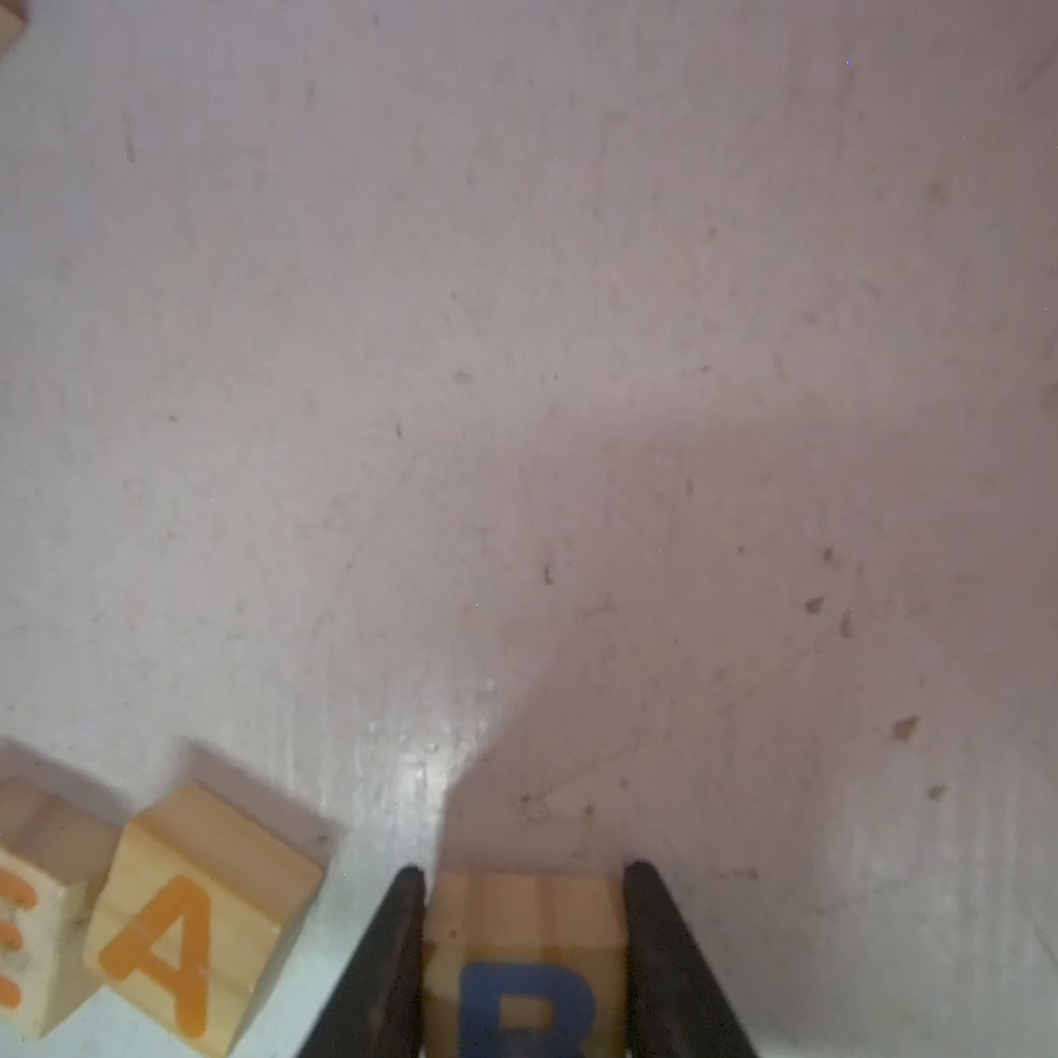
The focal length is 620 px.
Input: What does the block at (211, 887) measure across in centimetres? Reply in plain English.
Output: It measures about 3.2 cm.
